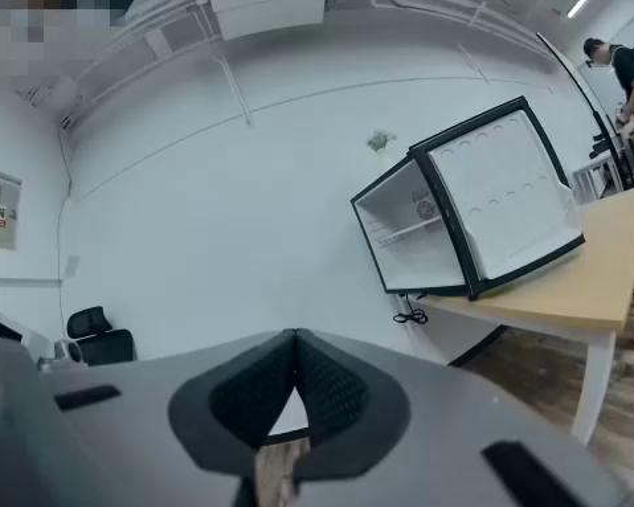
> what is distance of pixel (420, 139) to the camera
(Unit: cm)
Pixel (420, 139) sits about 124.4 cm away.
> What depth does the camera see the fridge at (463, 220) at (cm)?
Approximately 48.4 cm.
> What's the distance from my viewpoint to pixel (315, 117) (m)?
Roughly 1.184 m from the viewpoint.
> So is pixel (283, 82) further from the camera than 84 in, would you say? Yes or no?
no
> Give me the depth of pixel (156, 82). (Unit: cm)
I'd say 104.3 cm.
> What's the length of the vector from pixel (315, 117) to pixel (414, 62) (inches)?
It's about 50.7 in.
